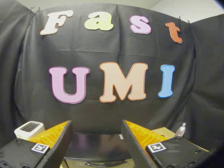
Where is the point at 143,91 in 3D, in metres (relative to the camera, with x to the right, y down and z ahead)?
(0.233, 0.066, 0.751)

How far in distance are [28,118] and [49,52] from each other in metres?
0.68

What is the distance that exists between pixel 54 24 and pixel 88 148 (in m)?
1.06

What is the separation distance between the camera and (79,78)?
0.68 meters

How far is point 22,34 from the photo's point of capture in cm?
54.1

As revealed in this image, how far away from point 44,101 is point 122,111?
0.60m

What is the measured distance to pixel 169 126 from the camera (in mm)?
851

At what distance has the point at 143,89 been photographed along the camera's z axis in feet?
2.47

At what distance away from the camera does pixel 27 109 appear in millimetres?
640

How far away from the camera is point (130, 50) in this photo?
0.71 metres

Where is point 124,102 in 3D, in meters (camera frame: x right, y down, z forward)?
(0.094, 0.153, 0.742)

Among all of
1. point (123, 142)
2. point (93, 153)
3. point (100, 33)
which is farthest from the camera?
point (100, 33)

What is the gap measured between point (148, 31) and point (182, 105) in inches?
32.83

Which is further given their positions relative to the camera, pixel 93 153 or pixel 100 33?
pixel 100 33

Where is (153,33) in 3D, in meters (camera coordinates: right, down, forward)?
(0.363, -0.480, 0.729)

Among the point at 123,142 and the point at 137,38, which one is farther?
the point at 137,38

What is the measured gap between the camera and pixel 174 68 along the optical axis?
78.2cm

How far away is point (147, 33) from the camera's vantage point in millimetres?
722

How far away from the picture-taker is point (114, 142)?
583 mm

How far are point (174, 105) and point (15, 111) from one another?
57.87 inches

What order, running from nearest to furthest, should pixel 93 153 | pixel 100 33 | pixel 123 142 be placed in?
pixel 93 153
pixel 123 142
pixel 100 33

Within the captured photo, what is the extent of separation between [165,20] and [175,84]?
0.72 m
